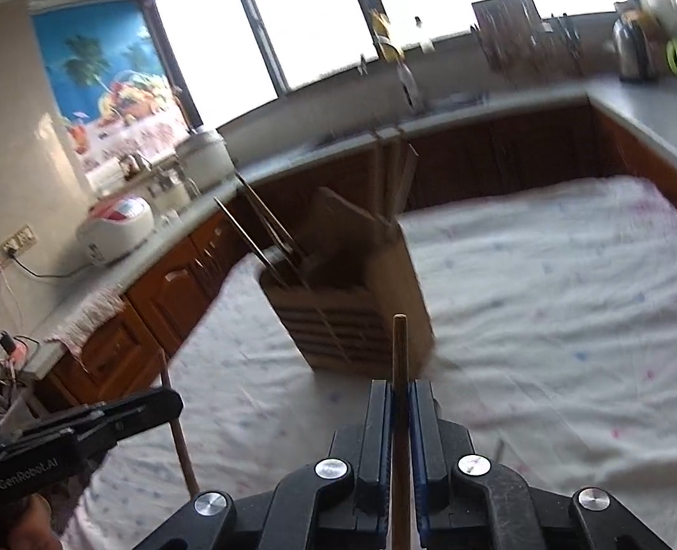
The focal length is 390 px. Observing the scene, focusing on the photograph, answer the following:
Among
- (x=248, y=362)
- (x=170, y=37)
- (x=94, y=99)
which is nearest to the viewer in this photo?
(x=248, y=362)

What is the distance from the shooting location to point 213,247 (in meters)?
1.508

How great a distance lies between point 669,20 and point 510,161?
40.02 inches

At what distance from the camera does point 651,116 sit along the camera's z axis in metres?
0.618

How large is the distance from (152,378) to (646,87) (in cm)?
184.3

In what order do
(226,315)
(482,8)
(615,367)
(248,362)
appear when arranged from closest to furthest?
(615,367), (248,362), (226,315), (482,8)

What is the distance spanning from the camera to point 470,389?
335 millimetres

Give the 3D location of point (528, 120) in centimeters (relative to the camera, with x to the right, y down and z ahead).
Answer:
(60.4, -51.8, 110.7)

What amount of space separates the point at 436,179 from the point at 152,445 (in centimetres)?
121.8

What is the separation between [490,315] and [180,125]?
2.424 meters

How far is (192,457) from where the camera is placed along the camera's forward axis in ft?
1.322

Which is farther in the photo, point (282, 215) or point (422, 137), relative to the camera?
point (282, 215)

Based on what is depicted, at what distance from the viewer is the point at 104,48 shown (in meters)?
1.698

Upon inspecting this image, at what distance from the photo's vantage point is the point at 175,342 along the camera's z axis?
1.281 m

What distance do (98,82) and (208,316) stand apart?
1875mm

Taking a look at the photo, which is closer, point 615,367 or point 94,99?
point 615,367

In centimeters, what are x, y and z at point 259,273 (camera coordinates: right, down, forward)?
(-8.4, -0.2, 41.3)

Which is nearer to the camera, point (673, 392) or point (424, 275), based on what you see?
point (673, 392)

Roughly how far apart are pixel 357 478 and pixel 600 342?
13.05 inches

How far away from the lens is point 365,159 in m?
1.387

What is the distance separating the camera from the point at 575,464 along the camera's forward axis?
8.81 inches

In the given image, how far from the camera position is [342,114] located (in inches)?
75.97

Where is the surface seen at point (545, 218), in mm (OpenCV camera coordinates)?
(303, -87, 518)
